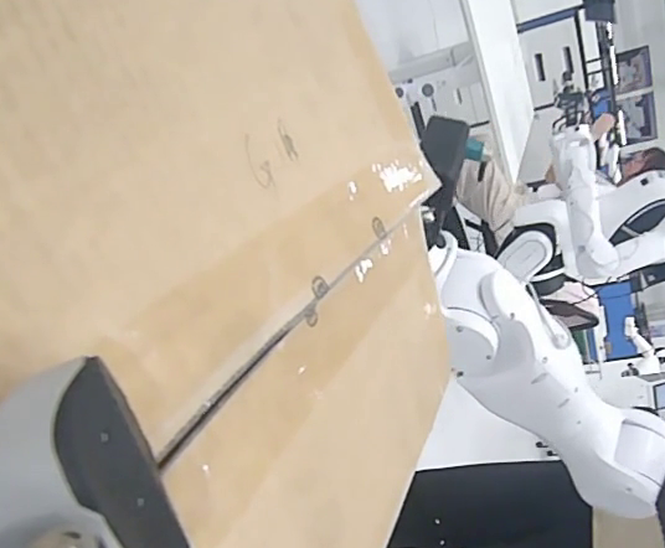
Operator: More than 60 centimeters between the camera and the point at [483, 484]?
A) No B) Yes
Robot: B)
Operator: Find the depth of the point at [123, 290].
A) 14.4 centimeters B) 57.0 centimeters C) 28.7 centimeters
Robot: A)
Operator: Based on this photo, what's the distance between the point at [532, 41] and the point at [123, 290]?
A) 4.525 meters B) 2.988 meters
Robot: B)
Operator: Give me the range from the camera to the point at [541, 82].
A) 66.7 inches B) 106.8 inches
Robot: B)
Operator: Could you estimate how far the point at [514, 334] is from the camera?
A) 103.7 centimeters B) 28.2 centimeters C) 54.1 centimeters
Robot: C)
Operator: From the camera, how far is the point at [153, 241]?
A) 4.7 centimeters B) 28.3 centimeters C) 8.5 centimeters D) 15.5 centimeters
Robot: D)
